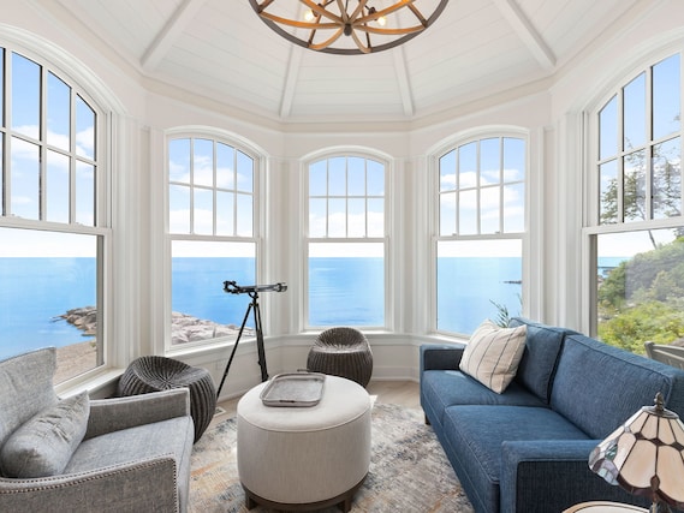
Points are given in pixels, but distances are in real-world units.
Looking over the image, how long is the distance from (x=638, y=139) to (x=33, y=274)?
3867mm

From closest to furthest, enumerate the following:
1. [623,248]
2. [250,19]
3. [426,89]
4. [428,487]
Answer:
1. [428,487]
2. [623,248]
3. [250,19]
4. [426,89]

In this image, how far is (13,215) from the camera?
2.14 metres

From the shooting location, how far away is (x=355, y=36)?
2.00 metres

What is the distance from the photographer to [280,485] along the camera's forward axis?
1834 mm

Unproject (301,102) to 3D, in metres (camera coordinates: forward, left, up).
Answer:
(3.92, 0.42, 1.59)

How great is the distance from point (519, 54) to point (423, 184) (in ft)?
4.53

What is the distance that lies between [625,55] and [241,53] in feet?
9.58

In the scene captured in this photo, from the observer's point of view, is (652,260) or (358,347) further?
(358,347)

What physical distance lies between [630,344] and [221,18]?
3.84 meters

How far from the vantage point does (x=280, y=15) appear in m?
3.15

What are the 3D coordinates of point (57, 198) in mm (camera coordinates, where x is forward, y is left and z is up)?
(2476, 1853, 376)

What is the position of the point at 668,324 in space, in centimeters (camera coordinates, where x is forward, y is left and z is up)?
(217, -189, -40)

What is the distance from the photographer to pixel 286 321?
401cm

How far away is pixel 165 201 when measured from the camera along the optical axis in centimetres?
326

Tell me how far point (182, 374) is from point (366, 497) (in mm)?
1578

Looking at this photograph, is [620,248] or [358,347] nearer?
[620,248]

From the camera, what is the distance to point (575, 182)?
2940 millimetres

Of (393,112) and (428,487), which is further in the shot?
(393,112)

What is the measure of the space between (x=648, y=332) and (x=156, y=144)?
149 inches

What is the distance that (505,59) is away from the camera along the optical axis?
325cm

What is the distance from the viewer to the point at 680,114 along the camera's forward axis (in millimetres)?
2098

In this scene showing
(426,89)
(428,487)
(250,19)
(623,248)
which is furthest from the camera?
(426,89)
